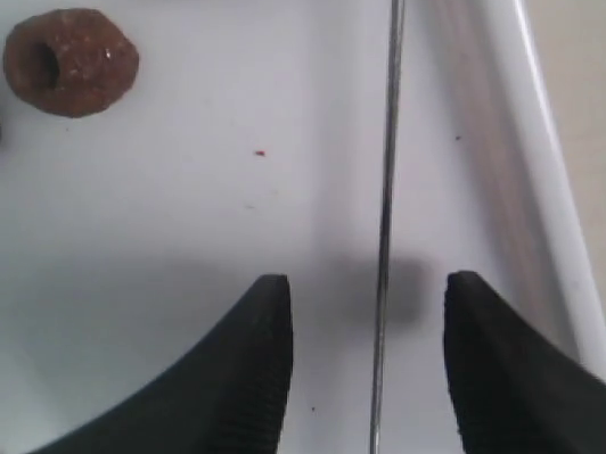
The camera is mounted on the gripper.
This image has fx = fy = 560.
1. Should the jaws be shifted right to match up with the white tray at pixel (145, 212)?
no
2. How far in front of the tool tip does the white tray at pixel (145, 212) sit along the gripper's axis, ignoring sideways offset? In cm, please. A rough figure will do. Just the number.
3
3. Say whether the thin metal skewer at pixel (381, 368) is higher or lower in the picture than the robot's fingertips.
lower
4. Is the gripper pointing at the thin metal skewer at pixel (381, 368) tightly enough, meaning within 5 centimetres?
yes
